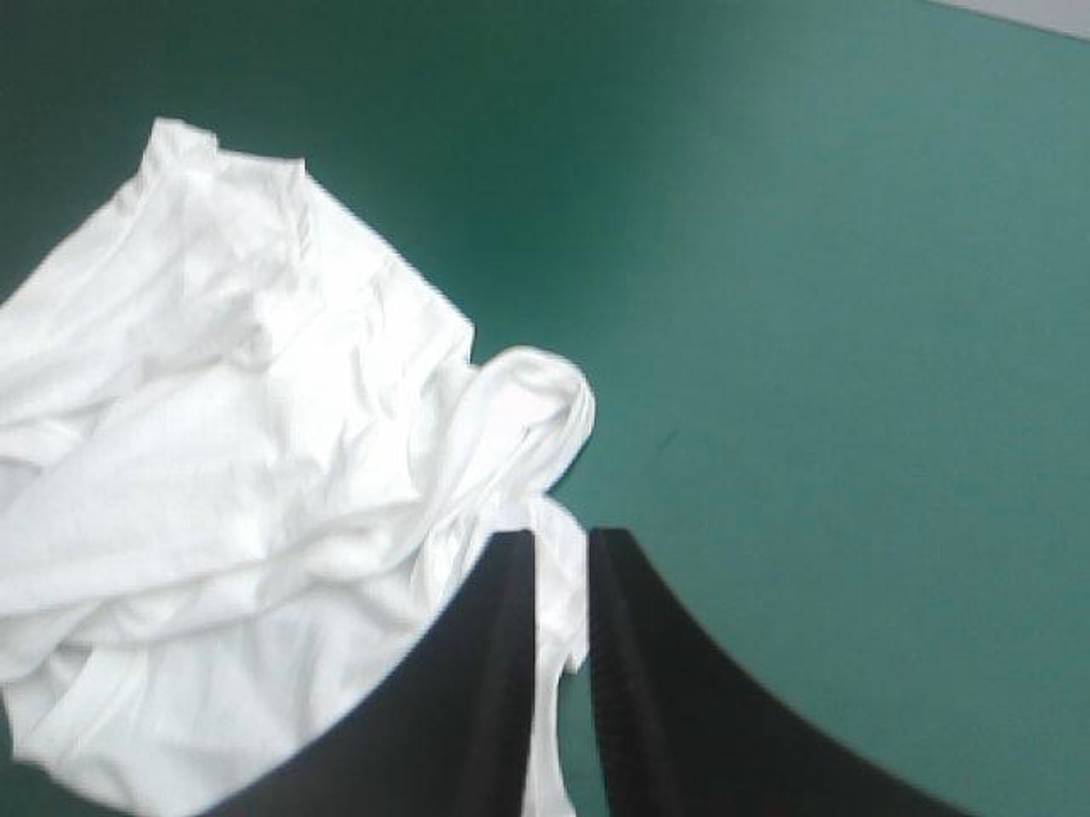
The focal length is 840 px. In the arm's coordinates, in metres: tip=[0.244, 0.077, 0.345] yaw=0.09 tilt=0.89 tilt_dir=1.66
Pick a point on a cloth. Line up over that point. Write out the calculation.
Cloth: at (263, 460)
Where the gripper would land: (540, 766)
Offset right in the picture ~ -0.135 m
Offset up in the picture ~ 0.133 m
Picture right, in the arm's axes = (cos(yaw), sin(yaw)) = (cos(0.09), sin(0.09)) = (0.996, 0.090)
Picture up, in the arm's axes = (-sin(yaw), cos(yaw)) = (-0.090, 0.996)
Move = offset right * picture right + offset up * picture up = -0.135 * (0.996, 0.090) + 0.133 * (-0.090, 0.996) = (-0.146, 0.120) m
Goal = tip + move = (0.244, 0.077) + (-0.146, 0.120) = (0.098, 0.197) m
Length of the move = sqrt((-0.146)**2 + 0.120**2) = 0.189 m
Lined up before the move (within 0.02 m)? 0.189 >= 0.02, so no
